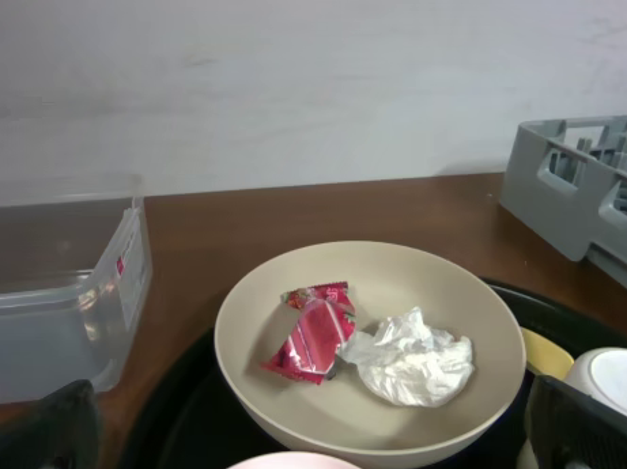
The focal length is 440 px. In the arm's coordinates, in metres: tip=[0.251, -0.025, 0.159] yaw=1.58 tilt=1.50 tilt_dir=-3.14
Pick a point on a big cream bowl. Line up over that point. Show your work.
Big cream bowl: pixel (426, 294)
Spot straight below the gripper: below the image
Error right in the image ≈ 0.090 m
Error up in the image ≈ 0.230 m
Image right, in the arm's axes = (cos(yaw), sin(yaw)) = (cos(1.58), sin(1.58)) = (-0.009, 1.000)
Image up, in the arm's axes = (-sin(yaw), cos(yaw)) = (-1.000, -0.009)
Move = error right × image right + error up × image up = 0.090 × (-0.009, 1.000) + 0.230 × (-1.000, -0.009) = (-0.231, 0.088) m
New position = tip + move = (0.251, -0.025) + (-0.231, 0.088) = (0.020, 0.063) m
Length of the move = √((-0.231)² + 0.088²) = 0.247 m
Lined up before the move (within 0.02 m)? 0.247 ≥ 0.02, so no
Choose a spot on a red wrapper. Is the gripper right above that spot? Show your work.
Red wrapper: pixel (314, 333)
Spot straight below the gripper: below the image
Error right in the image ≈ -0.002 m
Error up in the image ≈ 0.159 m
Image right, in the arm's axes = (cos(yaw), sin(yaw)) = (cos(1.58), sin(1.58)) = (-0.009, 1.000)
Image up, in the arm's axes = (-sin(yaw), cos(yaw)) = (-1.000, -0.009)
Move = error right × image right + error up × image up = -0.002 × (-0.009, 1.000) + 0.159 × (-1.000, -0.009) = (-0.159, -0.003) m
New position = tip + move = (0.251, -0.025) + (-0.159, -0.003) = (0.092, -0.028) m
Length of the move = √((-0.159)² + (-0.003)²) = 0.159 m
Lined up (within 0.02 m)? 0.159 ≥ 0.02, so no
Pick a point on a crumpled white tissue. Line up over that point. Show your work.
Crumpled white tissue: pixel (415, 360)
Spot straight below the gripper: below the image
Error right in the image ≈ 0.065 m
Error up in the image ≈ 0.148 m
Image right, in the arm's axes = (cos(yaw), sin(yaw)) = (cos(1.58), sin(1.58)) = (-0.009, 1.000)
Image up, in the arm's axes = (-sin(yaw), cos(yaw)) = (-1.000, -0.009)
Move = error right × image right + error up × image up = 0.065 × (-0.009, 1.000) + 0.148 × (-1.000, -0.009) = (-0.149, 0.064) m
New position = tip + move = (0.251, -0.025) + (-0.149, 0.064) = (0.102, 0.039) m
Length of the move = √((-0.149)² + 0.064²) = 0.162 m
Lined up before the move (within 0.02 m)? 0.162 ≥ 0.02, so no
